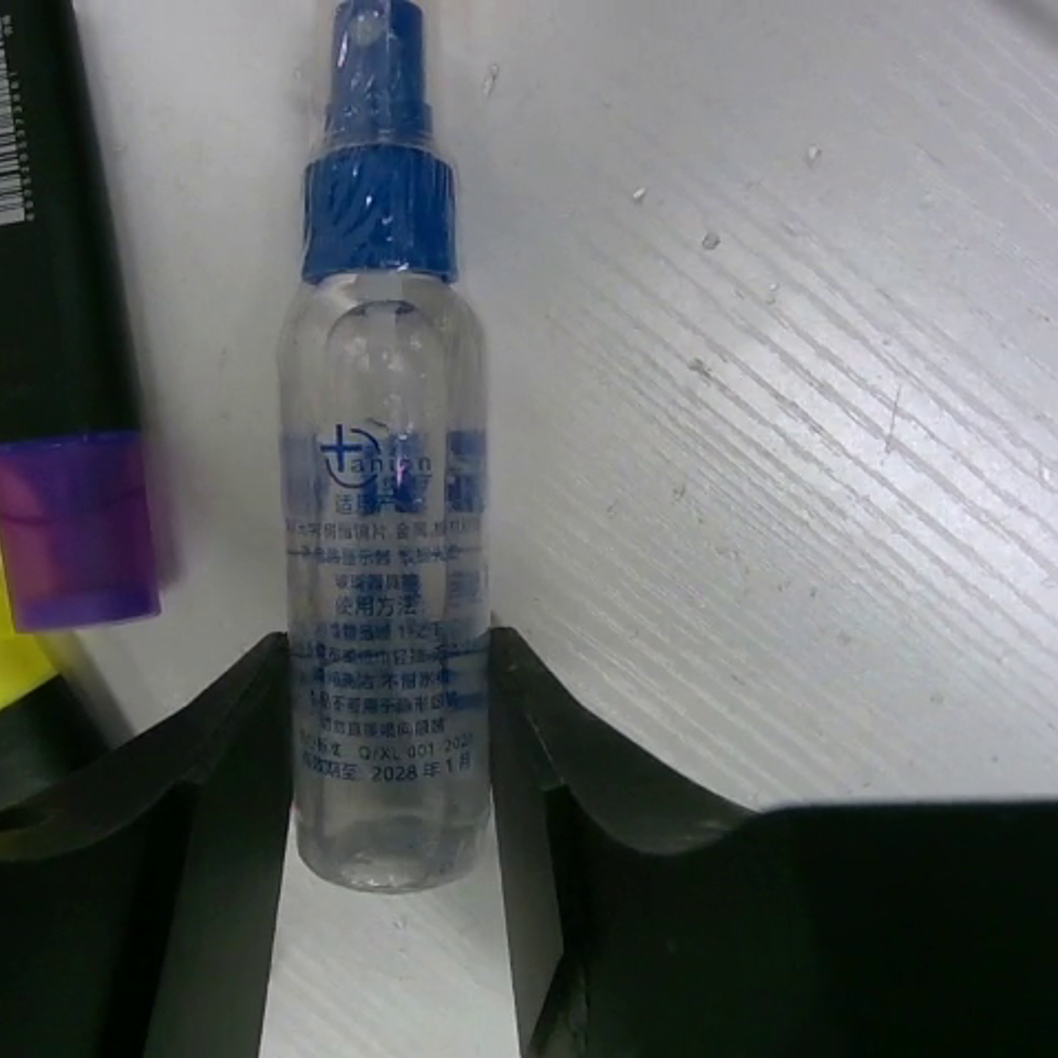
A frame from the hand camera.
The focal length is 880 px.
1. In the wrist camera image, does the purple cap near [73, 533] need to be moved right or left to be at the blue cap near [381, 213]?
Right
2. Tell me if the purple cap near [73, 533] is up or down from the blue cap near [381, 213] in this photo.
Down
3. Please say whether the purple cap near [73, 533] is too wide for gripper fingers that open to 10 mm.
Yes
